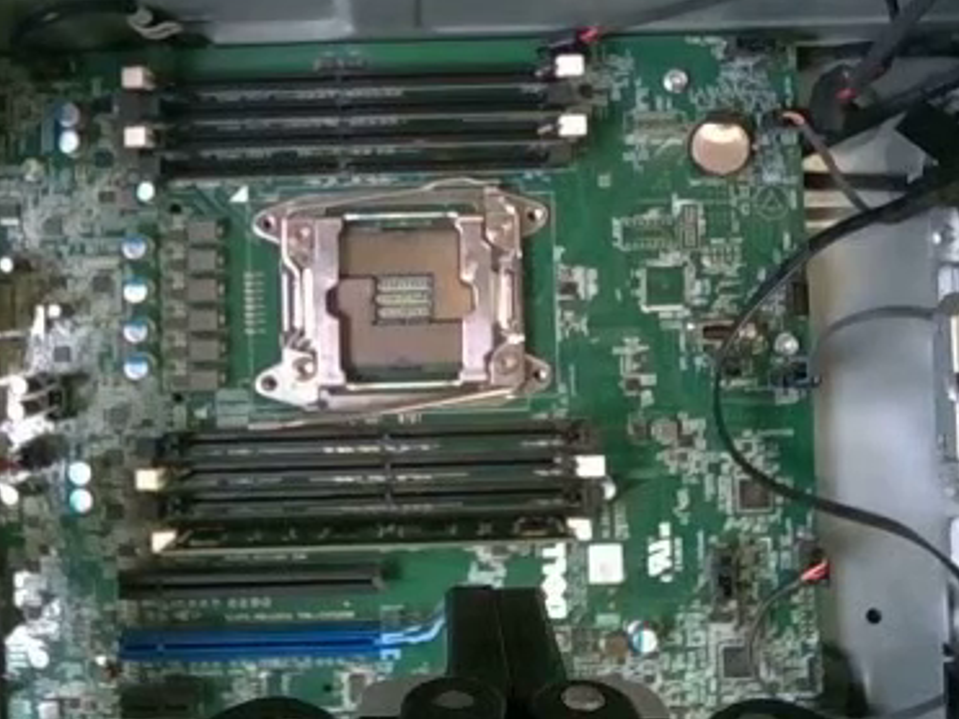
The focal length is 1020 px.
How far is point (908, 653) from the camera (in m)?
0.365
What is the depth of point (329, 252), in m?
0.351
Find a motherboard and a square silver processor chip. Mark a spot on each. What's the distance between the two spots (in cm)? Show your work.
Motherboard: at (345, 329), depth ≈ 35.4 cm
Square silver processor chip: at (401, 278), depth ≈ 35.6 cm
Offset in the image plane ≈ 2.7 cm
Depth offset = 35.6 − 35.4 = 0.2 cm
Total distance = √(offset in the image plane² + depth offset²) = √(2.7² + 0.2²) = 2.7 cm
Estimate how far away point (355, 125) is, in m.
0.359
